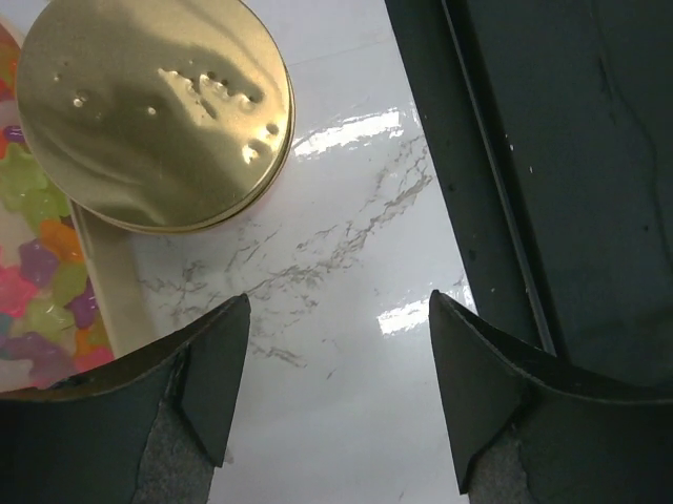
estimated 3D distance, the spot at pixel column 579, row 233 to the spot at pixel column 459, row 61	11 cm.
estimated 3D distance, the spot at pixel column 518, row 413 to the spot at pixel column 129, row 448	7 cm.
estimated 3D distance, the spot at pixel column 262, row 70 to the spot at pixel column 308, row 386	14 cm.
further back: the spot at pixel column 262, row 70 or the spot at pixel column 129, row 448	The spot at pixel column 262, row 70.
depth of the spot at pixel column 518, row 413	8 cm.
